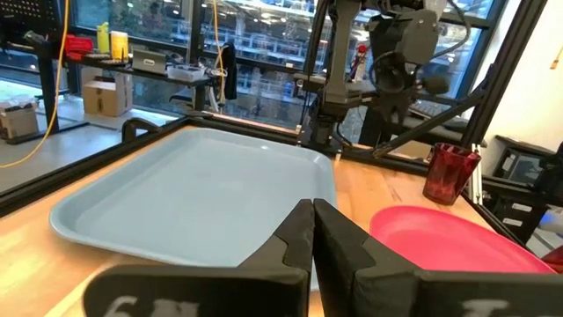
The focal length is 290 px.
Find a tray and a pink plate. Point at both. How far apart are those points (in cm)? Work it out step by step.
Tray: pixel (190, 206), depth ≈ 43.2 cm
Pink plate: pixel (441, 241), depth ≈ 45.9 cm
Gap across the image ≈ 40.2 cm
Depth gap = 45.9 − 43.2 = 2.7 cm
Total distance = √(gap across the image² + depth gap²) = √(40.2² + 2.7²) = 40.3 cm
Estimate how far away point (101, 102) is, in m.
3.020
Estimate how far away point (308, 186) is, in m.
0.583
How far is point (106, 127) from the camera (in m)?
2.892
